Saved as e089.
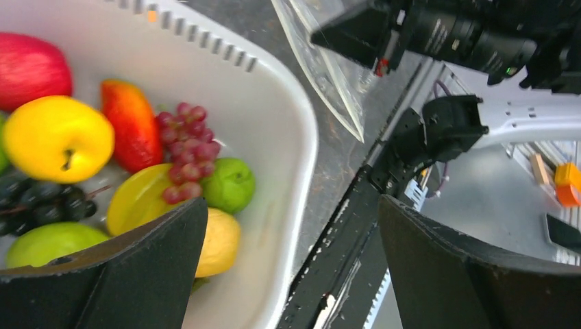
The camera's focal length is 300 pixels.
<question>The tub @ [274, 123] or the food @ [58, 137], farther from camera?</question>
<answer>The tub</answer>
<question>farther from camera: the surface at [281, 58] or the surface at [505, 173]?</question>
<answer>The surface at [505, 173]</answer>
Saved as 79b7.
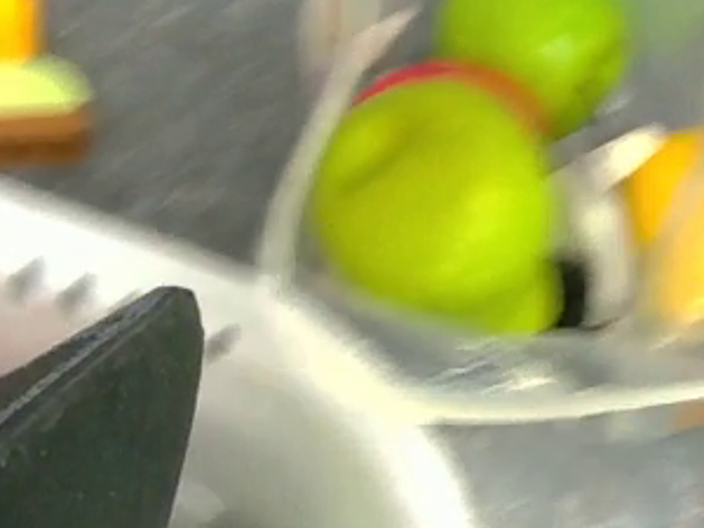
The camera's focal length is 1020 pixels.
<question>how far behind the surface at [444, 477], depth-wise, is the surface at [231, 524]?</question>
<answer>9.7 cm</answer>
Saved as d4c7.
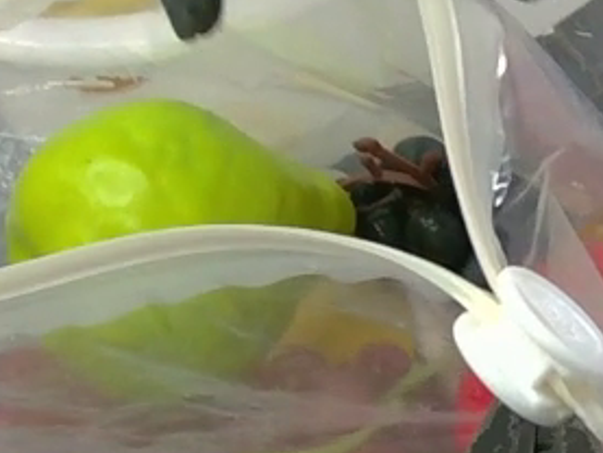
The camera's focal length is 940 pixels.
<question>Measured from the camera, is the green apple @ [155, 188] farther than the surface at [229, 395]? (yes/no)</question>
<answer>Yes</answer>
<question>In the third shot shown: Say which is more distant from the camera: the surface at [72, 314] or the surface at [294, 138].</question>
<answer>The surface at [294, 138]</answer>
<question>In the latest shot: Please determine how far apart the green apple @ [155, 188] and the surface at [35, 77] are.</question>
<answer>5.2 cm</answer>
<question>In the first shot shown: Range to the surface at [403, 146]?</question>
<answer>50.4 cm</answer>
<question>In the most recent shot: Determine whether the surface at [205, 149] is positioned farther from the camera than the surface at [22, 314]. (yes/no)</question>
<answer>Yes</answer>
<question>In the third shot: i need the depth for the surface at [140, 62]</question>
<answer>23.3 cm</answer>
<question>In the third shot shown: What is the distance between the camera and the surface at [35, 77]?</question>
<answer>23.8 cm</answer>
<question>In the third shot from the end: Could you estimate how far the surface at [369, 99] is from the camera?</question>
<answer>54.8 cm</answer>
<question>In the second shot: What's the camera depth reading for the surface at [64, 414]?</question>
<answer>10.9 cm</answer>
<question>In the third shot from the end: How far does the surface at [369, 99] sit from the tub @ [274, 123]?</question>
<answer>29.5 cm</answer>
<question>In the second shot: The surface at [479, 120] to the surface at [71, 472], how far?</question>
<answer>19.0 cm</answer>
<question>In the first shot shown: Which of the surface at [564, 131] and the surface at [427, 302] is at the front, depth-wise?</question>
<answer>The surface at [427, 302]</answer>
